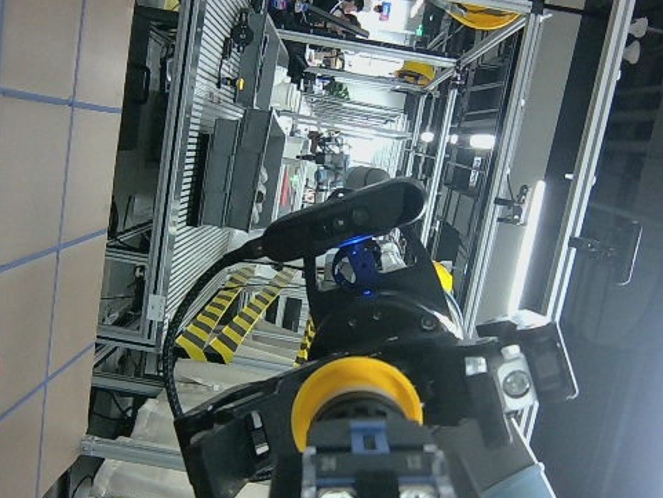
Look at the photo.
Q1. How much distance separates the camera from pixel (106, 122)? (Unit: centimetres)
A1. Close to 117.9cm.

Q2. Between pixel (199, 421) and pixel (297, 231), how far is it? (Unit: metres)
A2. That's roughly 0.099m.

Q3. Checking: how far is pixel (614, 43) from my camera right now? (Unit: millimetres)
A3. It's 1291mm away.

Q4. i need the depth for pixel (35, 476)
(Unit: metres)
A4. Looks like 1.143m.

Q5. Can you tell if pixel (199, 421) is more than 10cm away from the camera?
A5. Yes

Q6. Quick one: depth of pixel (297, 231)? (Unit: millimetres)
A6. Pixel (297, 231) sits about 303mm away.

